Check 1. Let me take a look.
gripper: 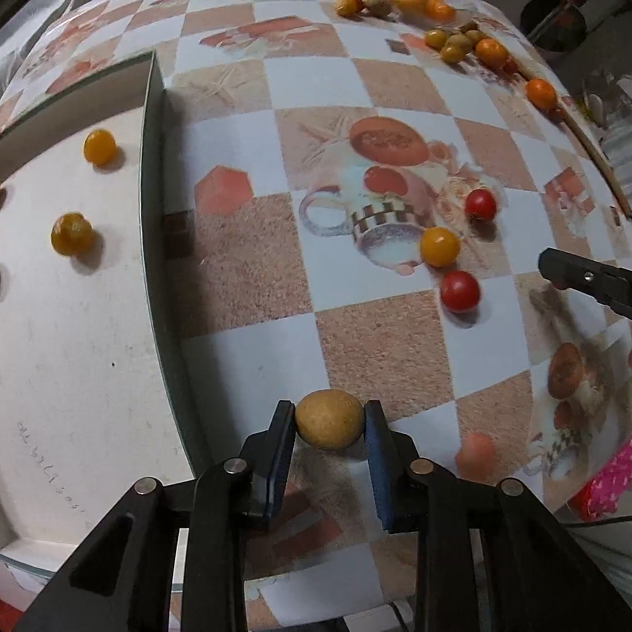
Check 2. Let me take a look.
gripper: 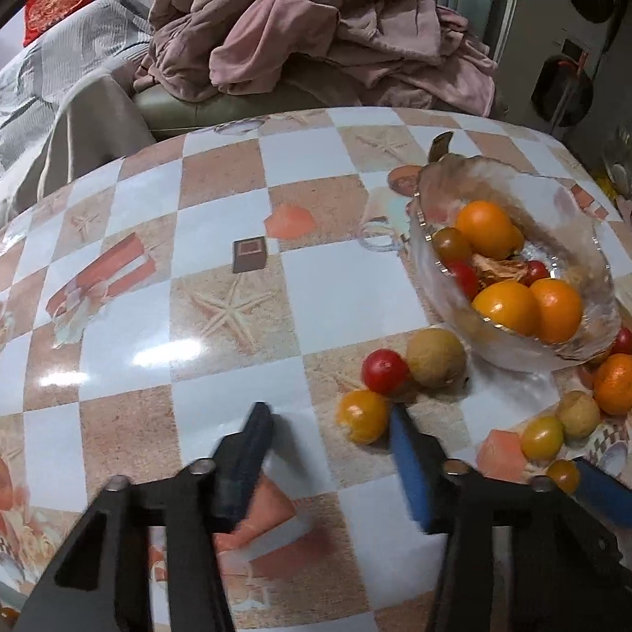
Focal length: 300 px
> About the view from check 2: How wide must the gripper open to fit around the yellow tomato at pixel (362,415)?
2.1 cm
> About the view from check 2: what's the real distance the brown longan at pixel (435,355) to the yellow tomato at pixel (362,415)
3.8 cm
